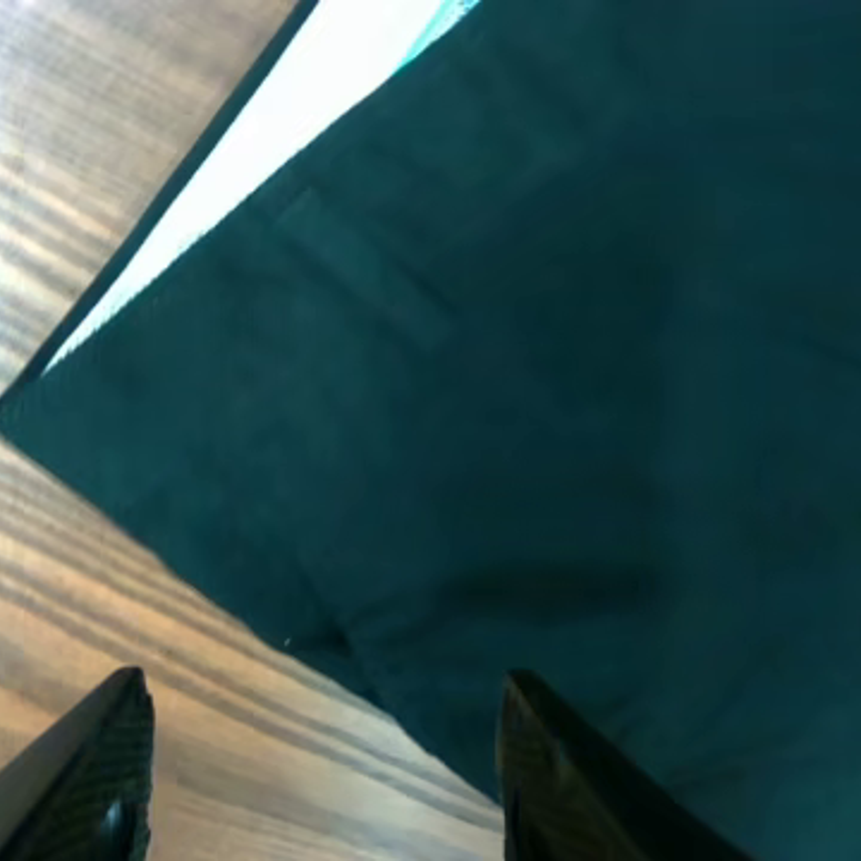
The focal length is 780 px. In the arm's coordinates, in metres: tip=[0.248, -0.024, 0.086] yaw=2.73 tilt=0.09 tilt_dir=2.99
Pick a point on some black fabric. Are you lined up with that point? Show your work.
Black fabric: at (594, 402)
Going straight down, the gripper lands at: (292, 403)
Error right in the picture ≈ 0.072 m
Error up in the picture ≈ -0.001 m
Picture right, in the arm's axes = (cos(yaw), sin(yaw)) = (cos(2.73), sin(2.73)) = (-0.916, 0.400)
Picture up, in the arm's axes = (-sin(yaw), cos(yaw)) = (-0.400, -0.916)
Move = error right × picture right + error up × picture up = 0.072 × (-0.916, 0.400) + (-0.001) × (-0.400, -0.916) = (-0.066, 0.030) m
New position = tip + move = (0.248, -0.024) + (-0.066, 0.030) = (0.182, 0.006) m
Distance to move = √((-0.066)² + 0.030²) = 0.072 m
Lined up (within 0.02 m)? 0.072 ≥ 0.02, so no
